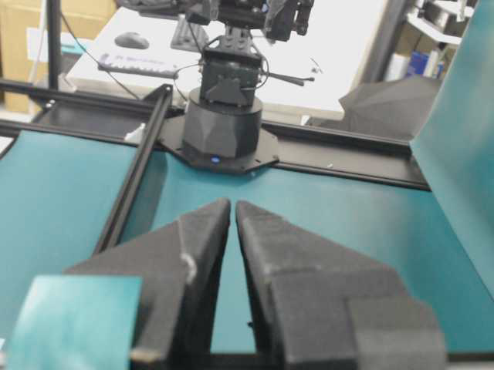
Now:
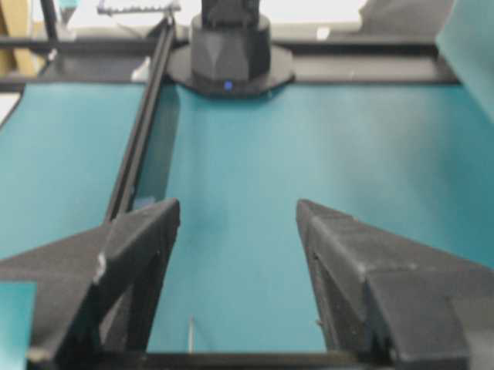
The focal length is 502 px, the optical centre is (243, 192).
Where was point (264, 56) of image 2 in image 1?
[252, 137]
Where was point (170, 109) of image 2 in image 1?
[157, 174]
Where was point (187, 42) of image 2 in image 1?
[182, 112]
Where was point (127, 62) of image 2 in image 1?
[122, 122]
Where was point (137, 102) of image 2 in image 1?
[126, 162]
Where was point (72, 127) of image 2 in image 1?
[61, 179]
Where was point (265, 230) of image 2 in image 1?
[234, 306]
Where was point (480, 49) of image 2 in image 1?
[448, 161]
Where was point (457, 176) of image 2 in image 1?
[416, 277]
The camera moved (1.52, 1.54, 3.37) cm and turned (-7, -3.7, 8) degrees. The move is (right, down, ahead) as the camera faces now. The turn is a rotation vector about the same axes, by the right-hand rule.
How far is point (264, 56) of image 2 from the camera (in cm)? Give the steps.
In image 1: (252, 137)
Lens distortion: small
Without the rotation = (252, 137) rotated by (7, 3.7, -8) degrees = (273, 71)
Shift in y = 71 - 56 = 15 px
Pixels from centre = 71 - 192 = -121 px
Depth = (focal length · move down - pixels from centre · move ahead) / shift = (502 · 1.54 - (-121) · 3.37) / 15 = (773.08 - (-407.77)) / 15 = 1180.85 / 15 = 78.7 cm
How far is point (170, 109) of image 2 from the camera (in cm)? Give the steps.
In image 1: (157, 174)
Lens distortion: small
Without the rotation = (157, 174) rotated by (7, 3.7, -8) degrees = (183, 123)
Shift in y = 123 - 109 = 14 px
Pixels from centre = 123 - 192 = -69 px
Depth = (focal length · move down - pixels from centre · move ahead) / shift = (502 · 1.54 - (-69) · 3.37) / 14 = (773.08 - (-232.53)) / 14 = 1005.61 / 14 = 71.8 cm
